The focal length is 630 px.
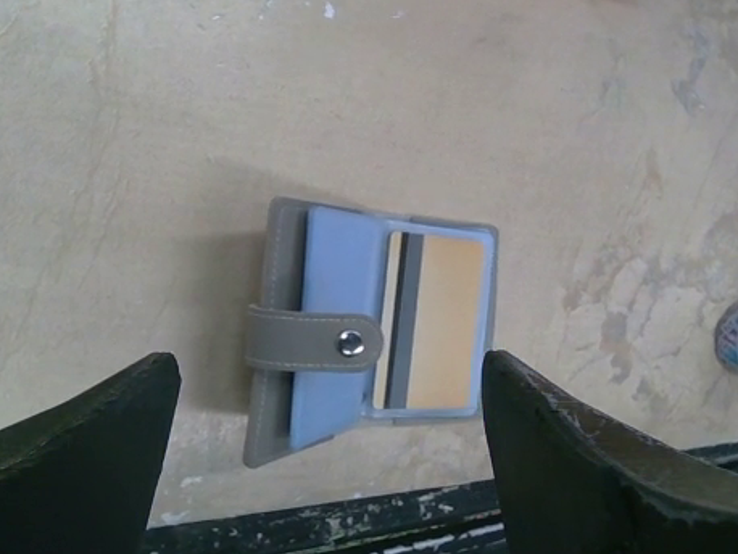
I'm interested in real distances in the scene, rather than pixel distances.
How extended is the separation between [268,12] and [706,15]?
322 millimetres

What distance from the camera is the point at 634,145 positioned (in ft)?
1.295

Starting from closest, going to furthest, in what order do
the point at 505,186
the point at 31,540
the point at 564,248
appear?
1. the point at 31,540
2. the point at 505,186
3. the point at 564,248

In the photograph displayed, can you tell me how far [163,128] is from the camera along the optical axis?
24.9cm

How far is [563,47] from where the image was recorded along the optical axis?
0.356m

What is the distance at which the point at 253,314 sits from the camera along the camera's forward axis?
0.736ft

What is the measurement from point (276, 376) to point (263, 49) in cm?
13.9

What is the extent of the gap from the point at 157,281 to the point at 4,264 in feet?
0.181

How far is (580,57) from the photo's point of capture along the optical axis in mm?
364

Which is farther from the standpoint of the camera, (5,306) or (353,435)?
(353,435)

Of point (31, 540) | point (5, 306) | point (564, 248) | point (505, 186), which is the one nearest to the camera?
point (31, 540)

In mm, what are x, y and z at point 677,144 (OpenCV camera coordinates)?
(207, -89, 417)

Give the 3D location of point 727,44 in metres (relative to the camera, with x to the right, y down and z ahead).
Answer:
(0.254, -0.165, 0.437)

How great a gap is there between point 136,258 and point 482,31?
0.688 feet

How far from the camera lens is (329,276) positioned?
0.249m

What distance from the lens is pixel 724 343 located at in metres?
0.455

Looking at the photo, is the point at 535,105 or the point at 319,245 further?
the point at 535,105

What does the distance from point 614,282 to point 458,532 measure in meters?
0.180

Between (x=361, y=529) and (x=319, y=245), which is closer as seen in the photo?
(x=319, y=245)

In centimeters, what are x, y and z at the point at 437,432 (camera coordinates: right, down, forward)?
(3.6, 8.2, 33.5)

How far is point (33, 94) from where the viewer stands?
0.224 m

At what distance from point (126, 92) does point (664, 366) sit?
37.7cm

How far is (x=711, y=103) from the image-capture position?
433 millimetres
